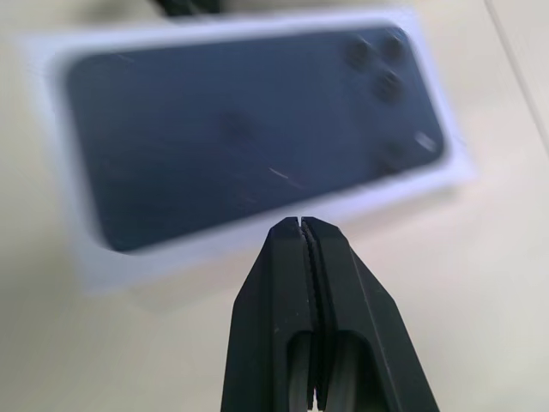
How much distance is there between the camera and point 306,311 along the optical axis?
6.1 cm

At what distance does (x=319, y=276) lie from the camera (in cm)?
6.9

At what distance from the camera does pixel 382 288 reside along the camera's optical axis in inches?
2.68

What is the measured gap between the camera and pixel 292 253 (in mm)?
73

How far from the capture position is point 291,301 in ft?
0.205

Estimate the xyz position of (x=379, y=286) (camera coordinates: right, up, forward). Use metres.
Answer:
(0.022, -0.016, 0.068)

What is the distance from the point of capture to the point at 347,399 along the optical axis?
0.062 metres

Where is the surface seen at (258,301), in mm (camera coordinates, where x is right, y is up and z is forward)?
(-2, -18, 65)

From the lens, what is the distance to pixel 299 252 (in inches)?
2.88

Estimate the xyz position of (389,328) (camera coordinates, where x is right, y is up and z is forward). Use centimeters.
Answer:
(2.2, -2.2, 6.1)

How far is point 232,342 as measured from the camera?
6.1cm

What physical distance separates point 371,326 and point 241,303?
25 millimetres

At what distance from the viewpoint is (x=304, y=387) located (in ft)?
0.201
